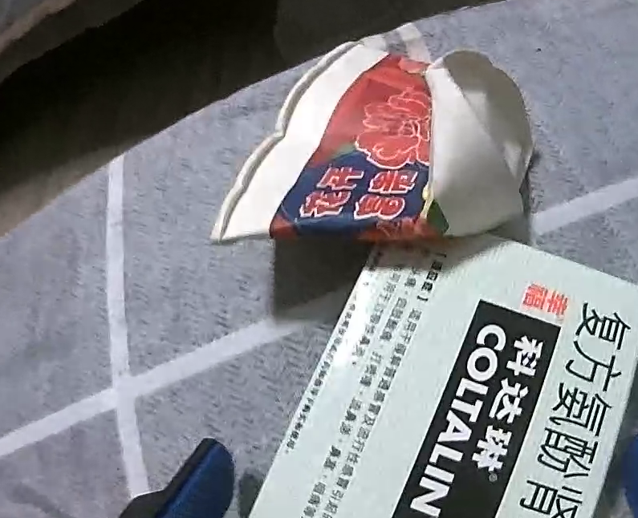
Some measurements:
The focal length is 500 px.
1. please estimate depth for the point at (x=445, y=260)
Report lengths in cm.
Around 11.5 cm.
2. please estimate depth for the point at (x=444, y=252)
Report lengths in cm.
Around 11.6 cm.
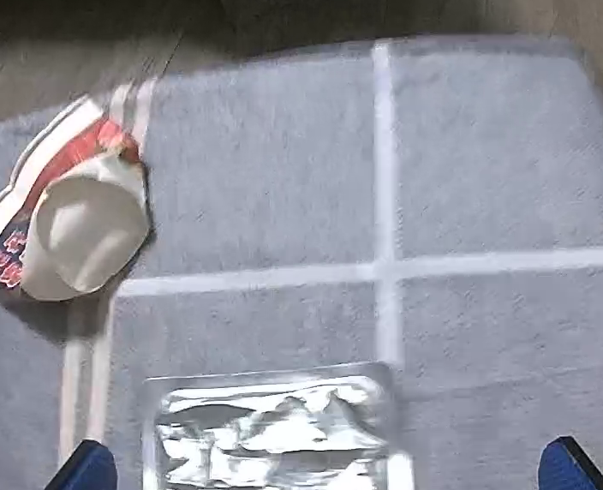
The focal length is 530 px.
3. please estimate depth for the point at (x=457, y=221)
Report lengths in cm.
Around 20.2 cm.
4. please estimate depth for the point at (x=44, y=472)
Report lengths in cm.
Around 18.6 cm.
